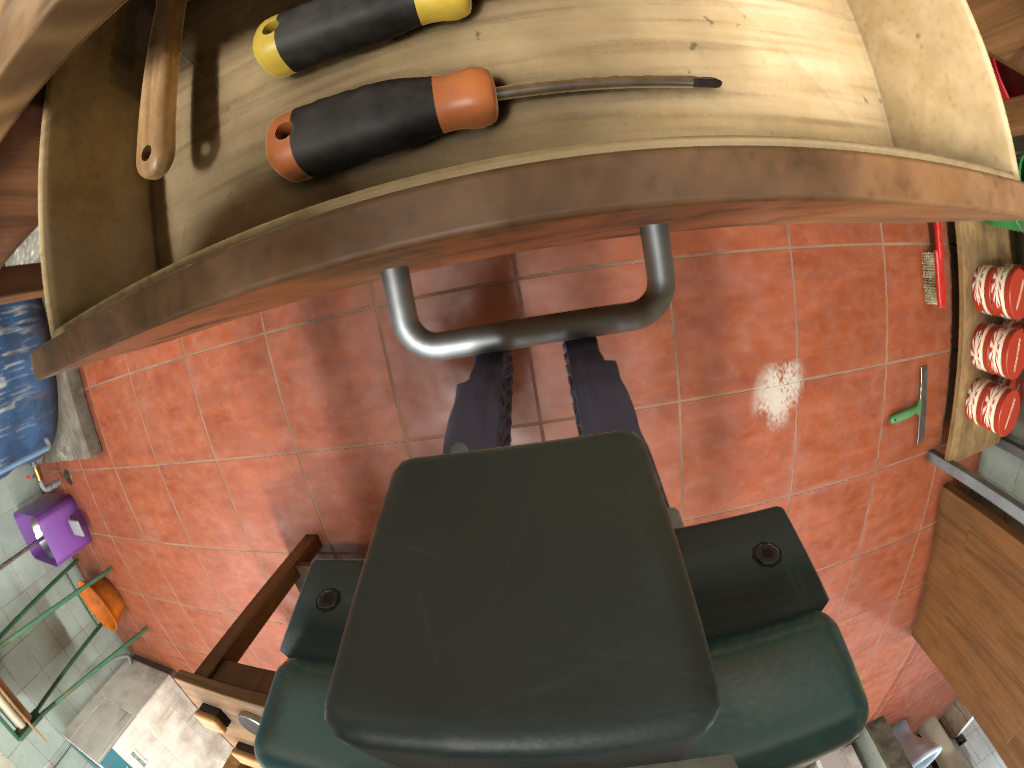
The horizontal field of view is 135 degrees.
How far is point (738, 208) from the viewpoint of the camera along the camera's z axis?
98 mm

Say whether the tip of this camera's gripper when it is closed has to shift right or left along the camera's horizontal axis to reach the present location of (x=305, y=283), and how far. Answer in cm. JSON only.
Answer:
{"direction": "left", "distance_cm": 7.1}

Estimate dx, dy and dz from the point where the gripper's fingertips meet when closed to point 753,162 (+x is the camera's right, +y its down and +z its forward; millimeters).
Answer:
(46, -35, -87)

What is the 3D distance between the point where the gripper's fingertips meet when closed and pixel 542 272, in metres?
0.78

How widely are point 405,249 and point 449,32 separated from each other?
14.6cm

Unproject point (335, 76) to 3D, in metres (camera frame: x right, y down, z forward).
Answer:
(-0.086, -0.150, 0.162)

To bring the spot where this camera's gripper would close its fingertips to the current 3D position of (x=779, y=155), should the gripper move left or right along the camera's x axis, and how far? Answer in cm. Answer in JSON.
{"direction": "right", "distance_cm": 5.4}

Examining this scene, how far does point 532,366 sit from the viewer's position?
37.87 inches

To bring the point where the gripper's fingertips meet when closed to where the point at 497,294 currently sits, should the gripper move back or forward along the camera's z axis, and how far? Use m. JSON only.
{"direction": "forward", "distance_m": 0.758}

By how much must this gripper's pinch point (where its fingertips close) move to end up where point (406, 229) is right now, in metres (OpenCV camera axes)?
(-0.033, -0.018, -0.077)

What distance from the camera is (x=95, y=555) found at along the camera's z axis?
1351mm

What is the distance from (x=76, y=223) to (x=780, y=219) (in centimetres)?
32.7

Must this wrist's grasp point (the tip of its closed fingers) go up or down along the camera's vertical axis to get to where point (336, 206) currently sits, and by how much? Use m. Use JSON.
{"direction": "up", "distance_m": 0.031}

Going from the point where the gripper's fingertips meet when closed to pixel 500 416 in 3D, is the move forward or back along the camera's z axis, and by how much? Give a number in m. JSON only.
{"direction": "back", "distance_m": 0.050}

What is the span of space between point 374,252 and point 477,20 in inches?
5.99

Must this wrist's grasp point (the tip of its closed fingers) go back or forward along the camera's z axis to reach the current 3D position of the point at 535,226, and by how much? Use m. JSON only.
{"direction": "back", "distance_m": 0.072}

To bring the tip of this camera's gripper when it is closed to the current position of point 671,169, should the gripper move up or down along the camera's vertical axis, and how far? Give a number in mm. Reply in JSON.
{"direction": "up", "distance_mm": 31}

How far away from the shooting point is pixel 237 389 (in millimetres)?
1032

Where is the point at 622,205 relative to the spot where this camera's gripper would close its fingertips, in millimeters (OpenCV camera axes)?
(14, -23, -81)

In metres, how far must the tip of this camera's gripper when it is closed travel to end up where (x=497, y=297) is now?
0.78
